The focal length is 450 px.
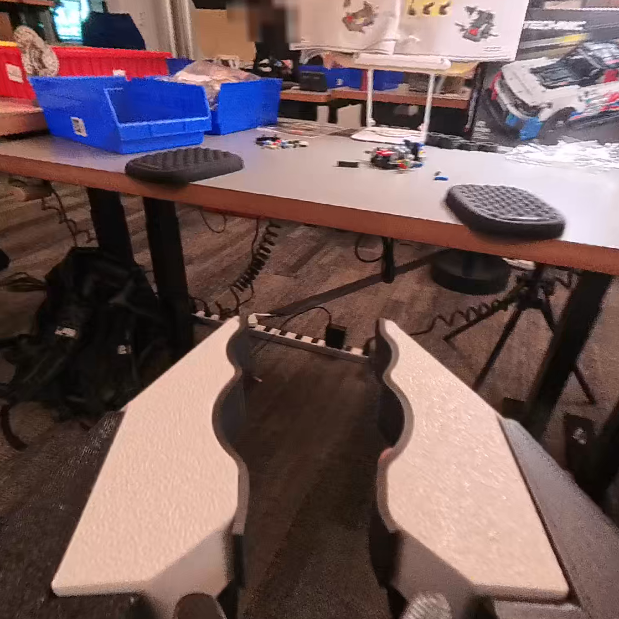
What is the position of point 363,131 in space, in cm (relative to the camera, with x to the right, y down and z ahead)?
(14.2, -44.5, 121.4)

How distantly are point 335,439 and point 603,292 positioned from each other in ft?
2.407

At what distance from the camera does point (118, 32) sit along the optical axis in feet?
14.384

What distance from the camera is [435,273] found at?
2.161 metres

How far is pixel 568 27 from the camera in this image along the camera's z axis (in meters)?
0.982

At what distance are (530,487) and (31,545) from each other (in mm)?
81

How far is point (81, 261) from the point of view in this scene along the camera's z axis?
1289 mm

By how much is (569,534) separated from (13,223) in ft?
10.220

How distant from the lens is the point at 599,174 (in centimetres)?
87.3

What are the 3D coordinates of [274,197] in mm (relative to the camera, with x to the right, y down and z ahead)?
(-48, -151, 657)

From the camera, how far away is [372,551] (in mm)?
74

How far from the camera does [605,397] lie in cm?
141.9

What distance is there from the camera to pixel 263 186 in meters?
0.705

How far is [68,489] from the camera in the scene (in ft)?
0.241

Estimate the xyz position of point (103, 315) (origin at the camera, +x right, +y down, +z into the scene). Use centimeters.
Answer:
(-57.4, 2.8, 126.8)
